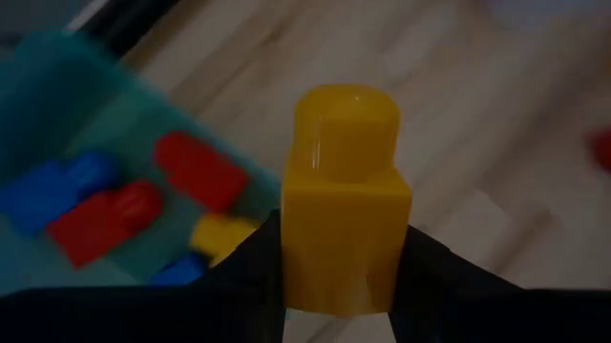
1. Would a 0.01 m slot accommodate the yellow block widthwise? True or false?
False.
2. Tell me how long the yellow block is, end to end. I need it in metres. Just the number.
0.063
